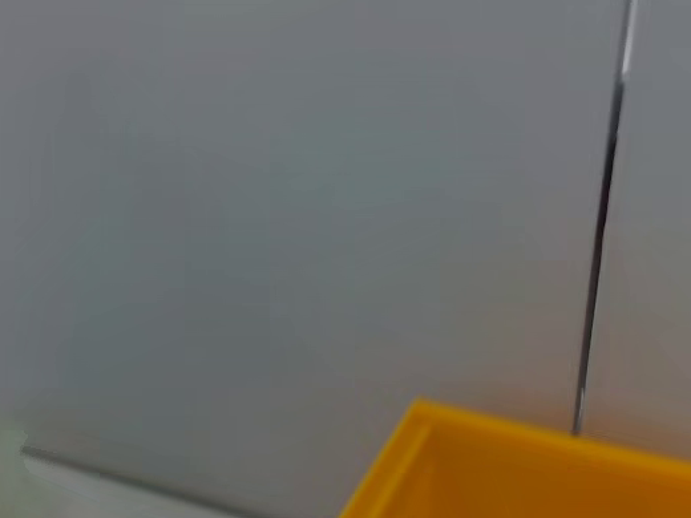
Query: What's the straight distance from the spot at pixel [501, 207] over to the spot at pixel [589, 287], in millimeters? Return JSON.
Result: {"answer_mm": 47}
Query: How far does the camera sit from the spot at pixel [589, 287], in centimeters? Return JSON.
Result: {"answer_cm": 31.5}
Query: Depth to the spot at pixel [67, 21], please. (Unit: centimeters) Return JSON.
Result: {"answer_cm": 36.3}
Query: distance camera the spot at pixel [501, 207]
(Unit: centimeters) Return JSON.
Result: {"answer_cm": 31.6}
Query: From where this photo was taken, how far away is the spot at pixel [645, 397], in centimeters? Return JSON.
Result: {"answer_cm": 32.5}
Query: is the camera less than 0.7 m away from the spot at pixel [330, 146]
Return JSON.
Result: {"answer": true}
